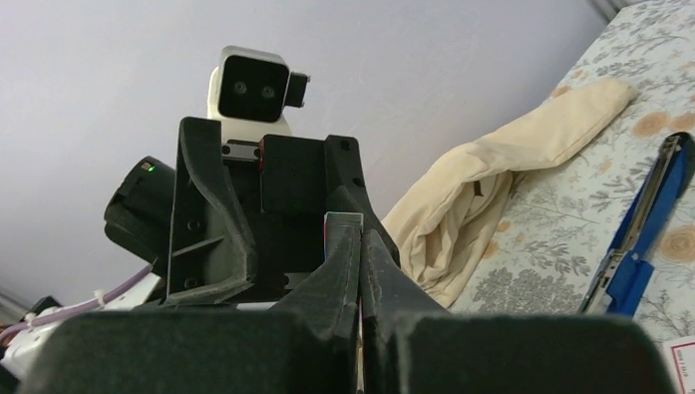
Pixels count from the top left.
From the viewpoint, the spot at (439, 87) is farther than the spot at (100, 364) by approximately 0.691 metres.
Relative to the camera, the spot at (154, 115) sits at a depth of 0.657 metres.
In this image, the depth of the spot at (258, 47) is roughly 0.662 metres.
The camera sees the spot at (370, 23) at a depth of 0.683 metres.
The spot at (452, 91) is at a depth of 0.730 metres.
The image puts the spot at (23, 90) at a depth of 0.621 metres.
